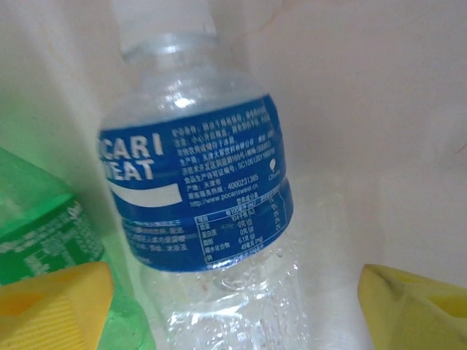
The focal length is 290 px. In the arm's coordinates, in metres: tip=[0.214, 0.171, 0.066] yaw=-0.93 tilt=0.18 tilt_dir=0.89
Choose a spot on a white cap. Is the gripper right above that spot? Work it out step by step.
White cap: at (143, 20)
Where the gripper would land: (240, 211)
Error right in the picture ~ -0.042 m
Error up in the picture ~ 0.087 m
Picture right, in the arm's axes = (cos(yaw), sin(yaw)) = (cos(-0.93), sin(-0.93)) = (0.598, -0.802)
Picture up, in the arm's axes = (-sin(yaw), cos(yaw)) = (0.802, 0.598)
Move = error right * picture right + error up * picture up = -0.042 * (0.598, -0.802) + 0.087 * (0.802, 0.598) = (0.045, 0.086) m
Goal = tip + move = (0.214, 0.171) + (0.045, 0.086) = (0.259, 0.257) m
Length of the move = sqrt(0.045**2 + 0.086**2) = 0.097 m
Lined up (within 0.02 m)? 0.097 >= 0.02, so no
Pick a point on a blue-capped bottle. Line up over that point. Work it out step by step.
Blue-capped bottle: at (192, 146)
Where the gripper would land: (240, 211)
Error right in the picture ~ -0.011 m
Error up in the picture ~ 0.046 m
Picture right, in the arm's axes = (cos(yaw), sin(yaw)) = (cos(-0.93), sin(-0.93)) = (0.598, -0.802)
Picture up, in the arm's axes = (-sin(yaw), cos(yaw)) = (0.802, 0.598)
Move = error right * picture right + error up * picture up = -0.011 * (0.598, -0.802) + 0.046 * (0.802, 0.598) = (0.030, 0.036) m
Goal = tip + move = (0.214, 0.171) + (0.030, 0.036) = (0.244, 0.207) m
Length of the move = sqrt(0.030**2 + 0.036**2) = 0.047 m
Already lined up (within 0.02 m)? 0.047 >= 0.02, so no
